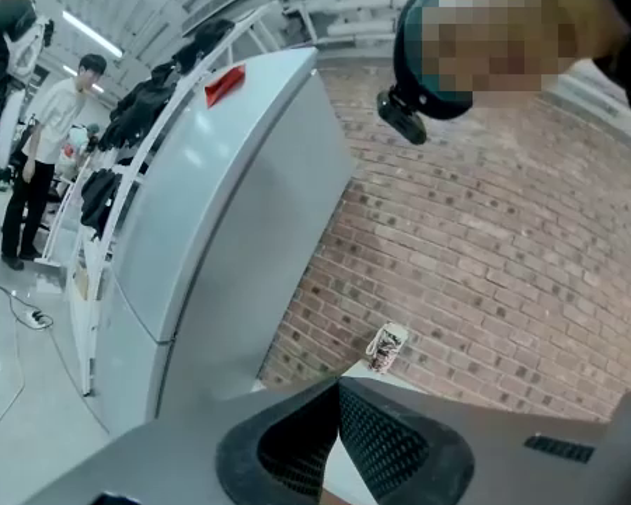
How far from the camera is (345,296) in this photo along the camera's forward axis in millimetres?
864

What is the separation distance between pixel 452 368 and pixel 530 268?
49.6cm

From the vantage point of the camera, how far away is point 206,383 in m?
0.597

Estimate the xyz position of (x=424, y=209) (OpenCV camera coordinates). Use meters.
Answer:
(0.450, -0.187, 0.819)

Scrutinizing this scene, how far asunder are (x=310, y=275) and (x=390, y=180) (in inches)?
22.43

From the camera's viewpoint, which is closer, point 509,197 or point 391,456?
point 391,456

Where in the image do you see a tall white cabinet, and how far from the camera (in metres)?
[230, 201], 0.483 metres

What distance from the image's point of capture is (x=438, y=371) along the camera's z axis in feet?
2.089

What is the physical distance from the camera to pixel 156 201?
0.553m

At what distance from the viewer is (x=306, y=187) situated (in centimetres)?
69.3

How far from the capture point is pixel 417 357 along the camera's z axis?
68.4cm

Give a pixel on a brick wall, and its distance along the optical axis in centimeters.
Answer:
(512,241), 63.5 centimeters

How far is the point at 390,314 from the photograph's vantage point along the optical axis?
77.0cm

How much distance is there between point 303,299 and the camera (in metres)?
0.943

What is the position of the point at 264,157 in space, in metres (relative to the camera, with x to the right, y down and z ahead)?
(-0.129, -0.239, 0.514)

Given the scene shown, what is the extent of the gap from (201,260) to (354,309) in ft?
1.978

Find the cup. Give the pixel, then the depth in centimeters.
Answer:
(387,344), 64.2 centimeters

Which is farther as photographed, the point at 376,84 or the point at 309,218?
the point at 376,84

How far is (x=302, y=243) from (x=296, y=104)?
46.2 centimetres

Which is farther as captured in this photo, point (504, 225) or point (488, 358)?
point (504, 225)
